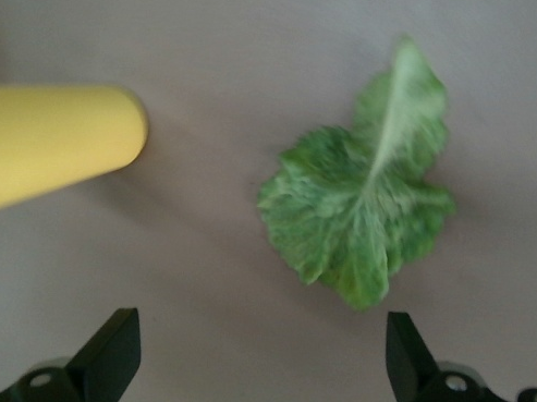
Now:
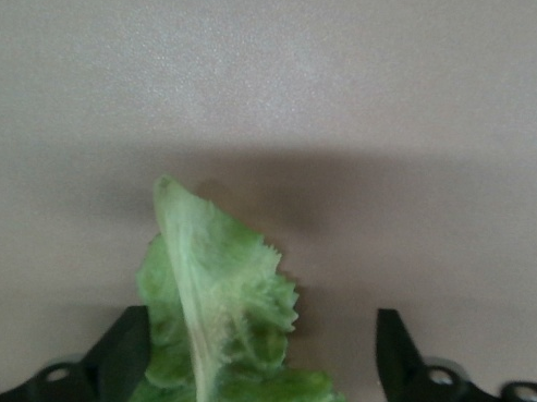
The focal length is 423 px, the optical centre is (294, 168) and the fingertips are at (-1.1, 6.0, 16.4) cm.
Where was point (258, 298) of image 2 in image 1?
[425, 126]
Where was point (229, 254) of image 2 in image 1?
[422, 92]
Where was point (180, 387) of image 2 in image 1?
[361, 164]
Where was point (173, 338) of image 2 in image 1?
[366, 135]
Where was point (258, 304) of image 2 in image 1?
[424, 129]
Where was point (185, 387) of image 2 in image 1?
[364, 165]
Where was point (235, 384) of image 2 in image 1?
[393, 173]
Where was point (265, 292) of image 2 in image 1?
[430, 124]
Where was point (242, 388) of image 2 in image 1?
[396, 176]
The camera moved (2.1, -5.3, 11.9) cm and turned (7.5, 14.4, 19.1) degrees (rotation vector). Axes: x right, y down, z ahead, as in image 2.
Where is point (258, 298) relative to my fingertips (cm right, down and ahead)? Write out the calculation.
In image 1: (425, 126)
Lens distortion: small
With the camera's turn undone = (425, 126) rotated by (-7.5, -14.4, -19.1) degrees = (305, 160)
Parallax in y = 160 - 298 = -138 px
Pixels from centre = 160 - 168 = -8 px
Depth = (focal length * move down - pixels from centre * move ahead) / parallax = (423 * (-5.3) - (-8) * 11.9) / (-138) = (-2241.9 - (-95.2)) / (-138) = -2146.7 / (-138) = 15.6 cm
Right of the camera = (x - centre x) * depth / focal length = (258 - 294) * 15.6 / 423 = -1.3 cm
Down from the camera = (y - centre y) * depth / focal length = (298 - 168) * 15.6 / 423 = 4.8 cm
Offset = (right, down, depth) - fingertips = (-1.3, 4.8, 15.6) - (-1.1, 6.0, 16.4) = (-0.2, -1.2, -0.8) cm
If I closed now, would that point be between the fingertips? maybe
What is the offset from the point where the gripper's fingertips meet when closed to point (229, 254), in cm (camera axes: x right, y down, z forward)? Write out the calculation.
In image 1: (422, 92)
Lens distortion: small
With the camera's turn undone = (422, 92) rotated by (-7.5, -14.4, -19.1) degrees = (292, 131)
Parallax in y = 131 - 254 = -123 px
Pixels from centre = 131 - 168 = -37 px
Depth = (focal length * move down - pixels from centre * move ahead) / parallax = (423 * (-5.3) - (-37) * 11.9) / (-123) = (-2241.9 - (-440.3)) / (-123) = -1801.6 / (-123) = 14.6 cm
Right of the camera = (x - centre x) * depth / focal length = (229 - 294) * 14.6 / 423 = -2.2 cm
Down from the camera = (y - centre y) * depth / focal length = (254 - 168) * 14.6 / 423 = 3.0 cm
Offset = (right, down, depth) - fingertips = (-2.2, 3.0, 14.6) - (-1.1, 6.0, 16.4) = (-1.1, -3.0, -1.8) cm
If I closed now, would that point be between the fingertips? no
